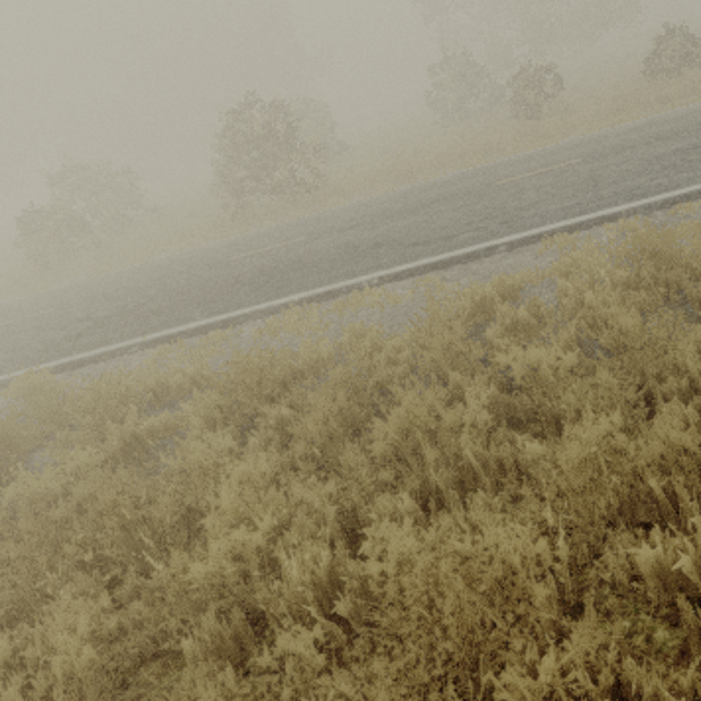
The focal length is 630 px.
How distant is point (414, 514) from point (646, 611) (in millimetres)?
1374

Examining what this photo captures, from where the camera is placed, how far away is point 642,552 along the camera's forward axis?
3.30 meters

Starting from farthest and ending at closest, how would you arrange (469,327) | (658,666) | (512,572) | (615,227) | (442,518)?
(615,227) → (469,327) → (442,518) → (512,572) → (658,666)

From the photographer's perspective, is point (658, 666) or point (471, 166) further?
point (471, 166)

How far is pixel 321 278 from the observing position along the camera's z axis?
1014 centimetres

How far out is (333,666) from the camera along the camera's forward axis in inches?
143

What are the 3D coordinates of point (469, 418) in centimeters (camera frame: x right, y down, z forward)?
(90, 48, 474)

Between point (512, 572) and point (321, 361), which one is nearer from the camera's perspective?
point (512, 572)

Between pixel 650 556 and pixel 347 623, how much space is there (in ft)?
6.10

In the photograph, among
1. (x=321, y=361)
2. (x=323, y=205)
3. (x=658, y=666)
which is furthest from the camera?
(x=323, y=205)

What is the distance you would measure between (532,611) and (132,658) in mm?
2730

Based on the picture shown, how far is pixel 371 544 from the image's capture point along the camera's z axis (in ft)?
13.4

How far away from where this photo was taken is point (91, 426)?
7411 mm

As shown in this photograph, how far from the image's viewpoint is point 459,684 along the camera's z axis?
3.22m

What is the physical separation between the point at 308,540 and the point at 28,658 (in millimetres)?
1667

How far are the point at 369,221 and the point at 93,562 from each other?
872 centimetres

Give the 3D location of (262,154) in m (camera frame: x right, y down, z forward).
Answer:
(-2.66, -6.15, 19.46)

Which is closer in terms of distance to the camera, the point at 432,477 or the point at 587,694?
the point at 587,694
